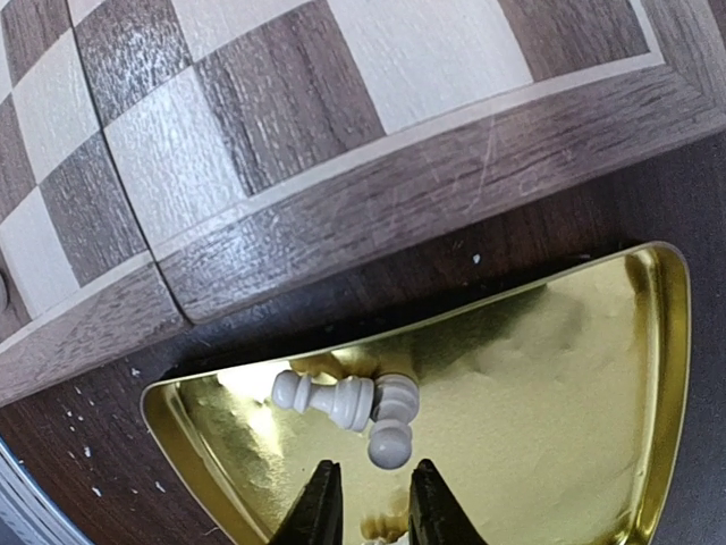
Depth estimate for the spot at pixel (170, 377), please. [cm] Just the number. 10.3
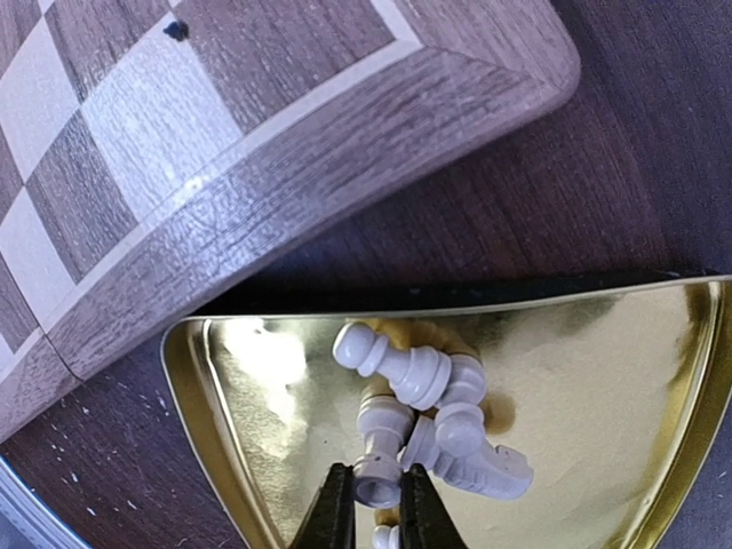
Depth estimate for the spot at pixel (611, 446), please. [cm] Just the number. 11.0
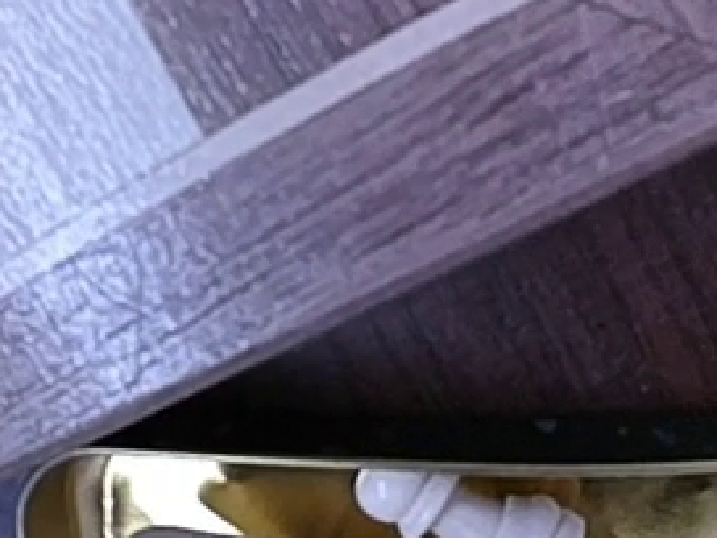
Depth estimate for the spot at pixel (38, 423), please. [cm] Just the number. 9.2
